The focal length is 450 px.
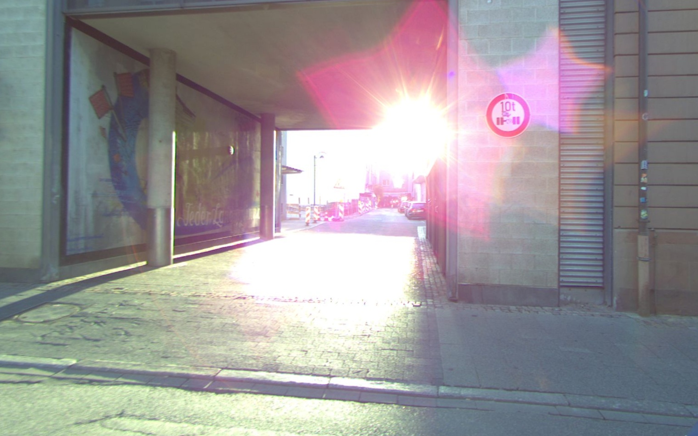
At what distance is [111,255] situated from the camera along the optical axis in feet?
28.2

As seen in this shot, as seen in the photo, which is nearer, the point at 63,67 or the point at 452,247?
the point at 452,247

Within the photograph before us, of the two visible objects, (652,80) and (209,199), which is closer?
(652,80)

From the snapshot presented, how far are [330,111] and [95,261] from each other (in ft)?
30.6

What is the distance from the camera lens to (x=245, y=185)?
15.3 metres

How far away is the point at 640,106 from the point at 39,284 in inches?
350

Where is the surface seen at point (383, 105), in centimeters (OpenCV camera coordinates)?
(109, -346, 1435)

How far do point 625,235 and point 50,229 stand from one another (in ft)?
27.3

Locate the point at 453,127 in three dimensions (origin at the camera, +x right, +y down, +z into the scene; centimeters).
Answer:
(143, -120, 619)

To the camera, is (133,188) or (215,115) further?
(215,115)

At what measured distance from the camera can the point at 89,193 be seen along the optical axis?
26.2 feet

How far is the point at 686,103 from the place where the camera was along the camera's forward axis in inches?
222

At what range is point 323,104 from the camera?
14303 mm

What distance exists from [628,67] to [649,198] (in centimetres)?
164

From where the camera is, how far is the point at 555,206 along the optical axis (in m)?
6.00

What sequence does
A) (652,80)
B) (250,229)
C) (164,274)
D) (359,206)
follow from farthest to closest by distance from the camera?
(359,206) → (250,229) → (164,274) → (652,80)

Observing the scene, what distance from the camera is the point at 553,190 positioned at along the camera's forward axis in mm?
6000

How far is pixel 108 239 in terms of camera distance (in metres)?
8.53

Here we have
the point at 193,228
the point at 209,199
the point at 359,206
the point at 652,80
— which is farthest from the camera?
the point at 359,206

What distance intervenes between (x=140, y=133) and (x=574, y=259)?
329 inches

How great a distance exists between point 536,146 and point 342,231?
50.1ft

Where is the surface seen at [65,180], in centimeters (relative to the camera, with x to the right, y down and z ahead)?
(-463, -60, 742)

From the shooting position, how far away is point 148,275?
7.94m
